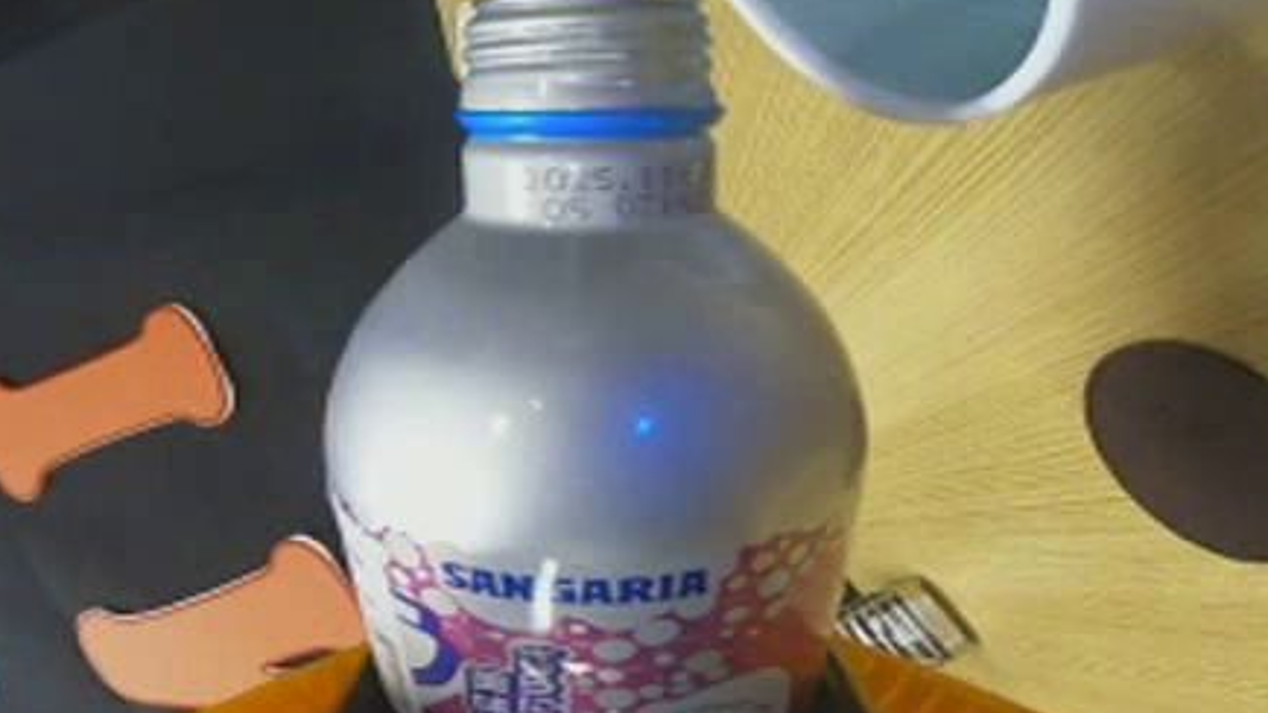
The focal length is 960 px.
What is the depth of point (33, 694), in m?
0.647
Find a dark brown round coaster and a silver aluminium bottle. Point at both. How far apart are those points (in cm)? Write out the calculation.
Dark brown round coaster: pixel (1202, 433), depth ≈ 20.4 cm
Silver aluminium bottle: pixel (591, 404), depth ≈ 9.0 cm
Difference across the image ≈ 16.2 cm
Depth difference = 20.4 - 9.0 = 11.4 cm
Straight-line distance = sqrt(difference across the image^2 + depth difference^2) = sqrt(16.2^2 + 11.4^2) = 19.8 cm
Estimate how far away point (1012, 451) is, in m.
0.308
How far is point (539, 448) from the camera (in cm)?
9.0
